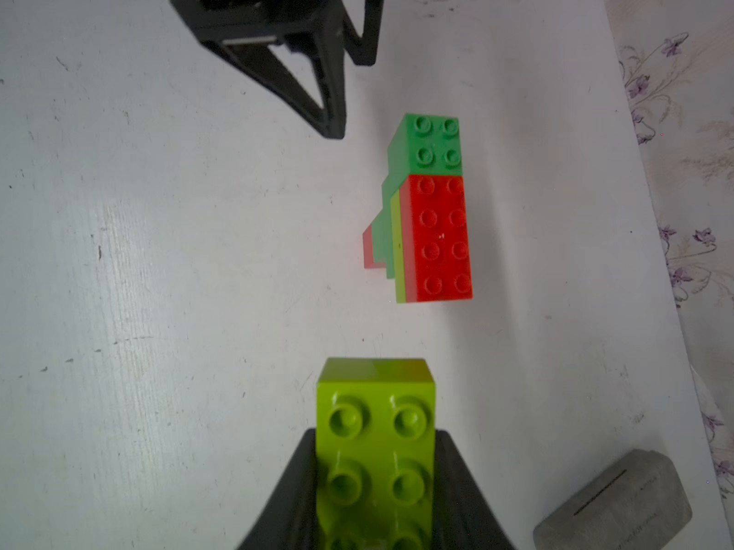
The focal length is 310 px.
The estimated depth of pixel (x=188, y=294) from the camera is 0.26 m.
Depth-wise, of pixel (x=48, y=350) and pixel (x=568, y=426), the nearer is pixel (x=48, y=350).
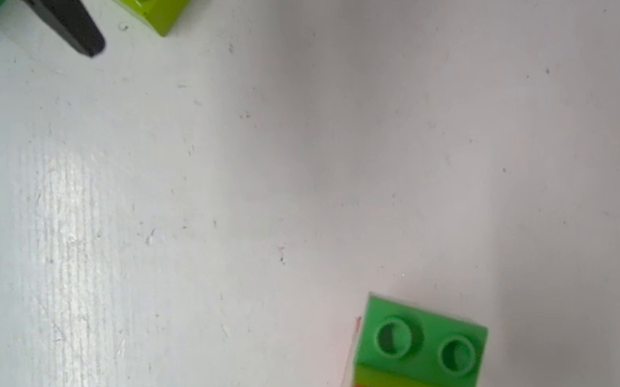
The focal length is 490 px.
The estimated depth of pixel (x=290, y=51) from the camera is 0.24 m.
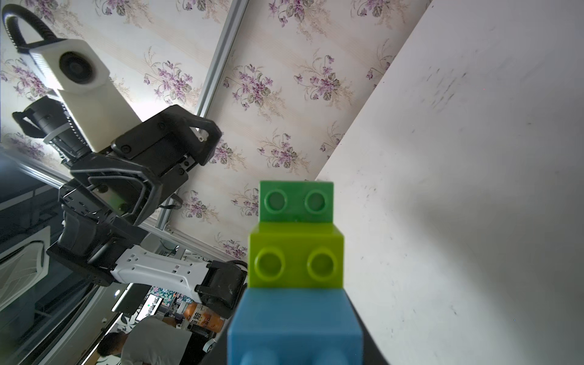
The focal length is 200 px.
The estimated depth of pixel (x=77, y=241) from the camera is 0.38 m.
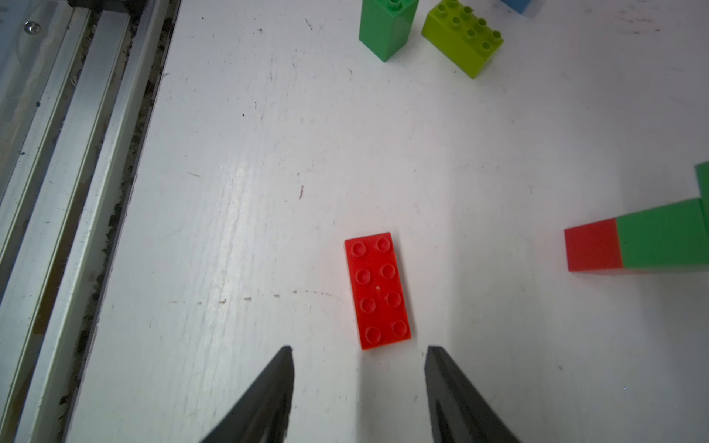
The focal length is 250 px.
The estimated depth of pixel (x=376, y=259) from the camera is 0.16 m.
